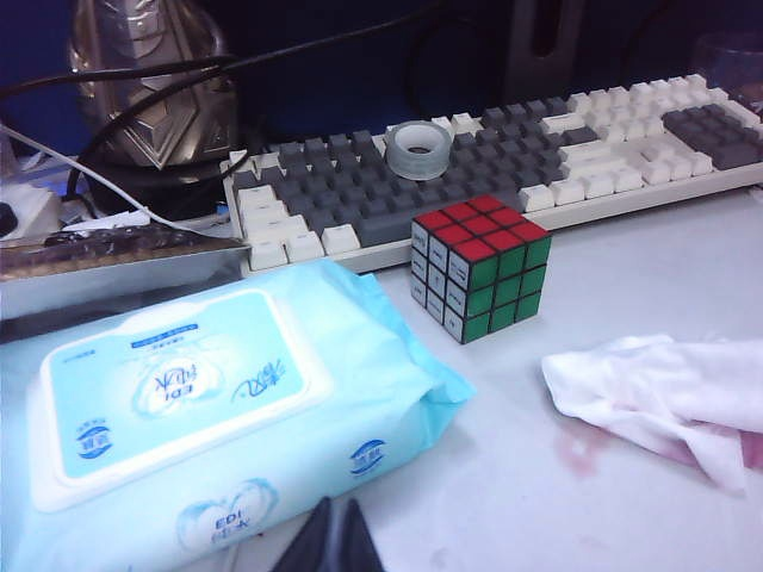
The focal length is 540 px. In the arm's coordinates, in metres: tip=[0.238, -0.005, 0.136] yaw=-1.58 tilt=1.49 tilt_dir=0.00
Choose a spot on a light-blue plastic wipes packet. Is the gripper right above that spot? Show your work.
Light-blue plastic wipes packet: at (204, 411)
Where the gripper would land: below the image
Gap right in the image ≈ -0.066 m
Gap up in the image ≈ 0.085 m
Image right, in the arm's axes = (cos(yaw), sin(yaw)) = (cos(-1.58), sin(-1.58)) = (-0.009, -1.000)
Image up, in the arm's axes = (-sin(yaw), cos(yaw)) = (1.000, -0.009)
Move = gap right × image right + gap up × image up = -0.066 × (-0.009, -1.000) + 0.085 × (1.000, -0.009) = (0.086, 0.065) m
Target = tip + move = (0.238, -0.005) + (0.086, 0.065) = (0.324, 0.060) m
Length of the move = √(0.086² + 0.065²) = 0.108 m
Lined up (within 0.02 m)? 0.108 ≥ 0.02, so no
